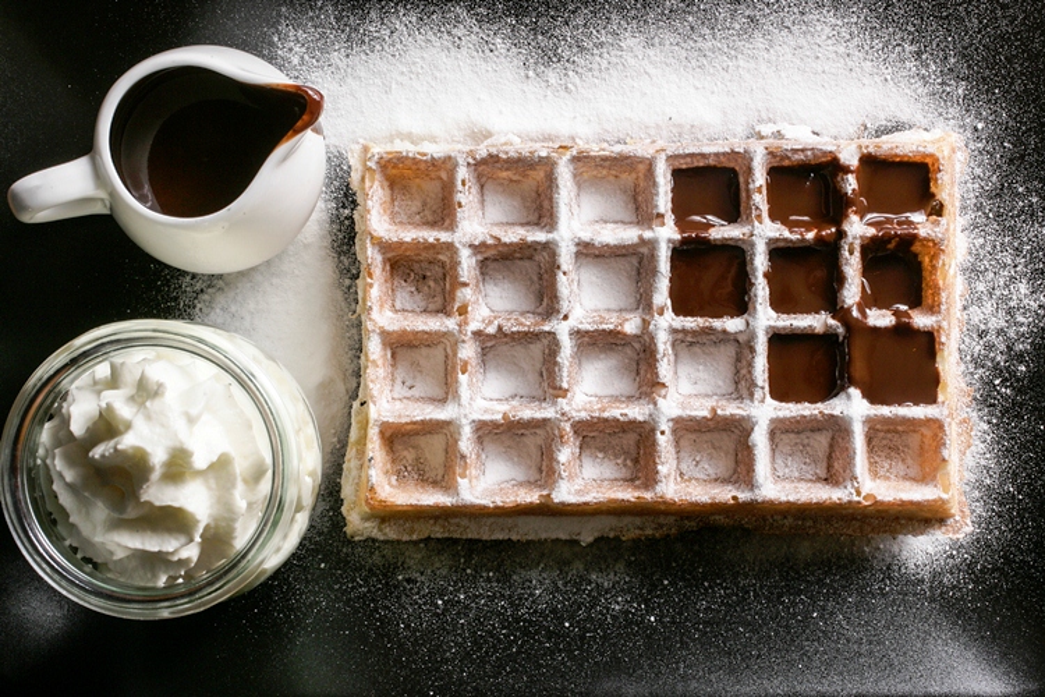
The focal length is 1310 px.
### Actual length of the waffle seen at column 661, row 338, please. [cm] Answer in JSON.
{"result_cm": 17.6}

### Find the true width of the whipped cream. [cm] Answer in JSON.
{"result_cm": 6.1}

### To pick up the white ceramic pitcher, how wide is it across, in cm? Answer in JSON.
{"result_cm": 8.9}

